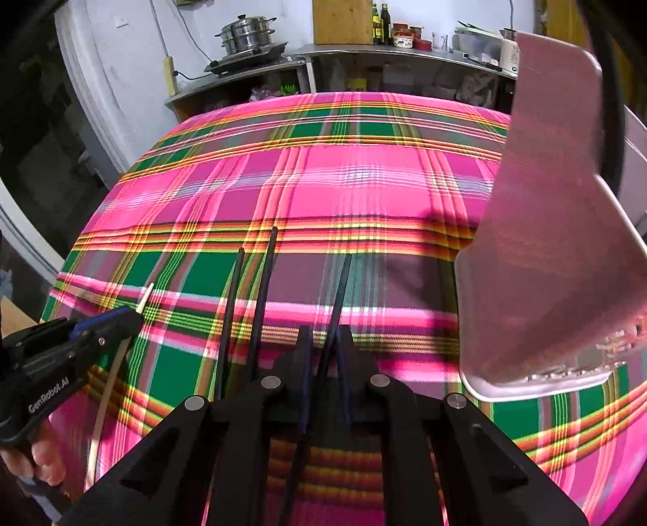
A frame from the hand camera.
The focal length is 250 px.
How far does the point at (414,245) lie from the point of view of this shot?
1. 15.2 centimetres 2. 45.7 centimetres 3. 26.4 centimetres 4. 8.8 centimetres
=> 1. 15.2 centimetres
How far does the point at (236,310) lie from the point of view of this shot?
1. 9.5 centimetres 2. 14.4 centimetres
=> 2. 14.4 centimetres
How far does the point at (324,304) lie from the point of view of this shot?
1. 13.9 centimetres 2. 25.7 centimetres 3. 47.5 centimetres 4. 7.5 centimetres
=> 1. 13.9 centimetres
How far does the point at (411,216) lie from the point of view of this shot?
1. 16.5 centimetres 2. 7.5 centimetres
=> 1. 16.5 centimetres
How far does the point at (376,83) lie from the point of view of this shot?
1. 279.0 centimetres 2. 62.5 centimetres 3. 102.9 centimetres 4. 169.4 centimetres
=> 3. 102.9 centimetres
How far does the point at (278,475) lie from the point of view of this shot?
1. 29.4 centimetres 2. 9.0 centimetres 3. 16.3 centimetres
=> 2. 9.0 centimetres
